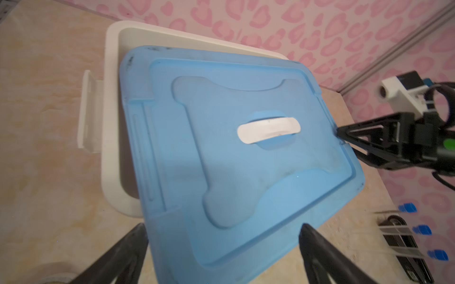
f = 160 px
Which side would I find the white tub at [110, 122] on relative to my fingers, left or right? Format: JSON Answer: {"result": "left"}
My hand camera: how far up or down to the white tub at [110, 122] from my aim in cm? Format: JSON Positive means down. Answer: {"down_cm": -3.4}
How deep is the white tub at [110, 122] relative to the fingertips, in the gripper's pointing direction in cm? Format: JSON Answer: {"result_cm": 8.5}
